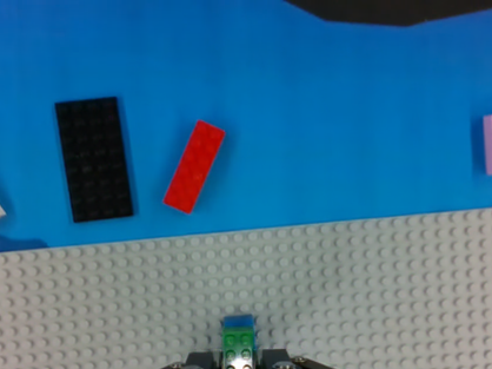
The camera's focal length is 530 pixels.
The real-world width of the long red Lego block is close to 1.5cm.
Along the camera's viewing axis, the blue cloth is 28.6cm out.
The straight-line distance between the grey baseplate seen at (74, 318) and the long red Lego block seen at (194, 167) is 10.6cm.
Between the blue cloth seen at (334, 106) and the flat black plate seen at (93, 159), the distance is 13.1cm.
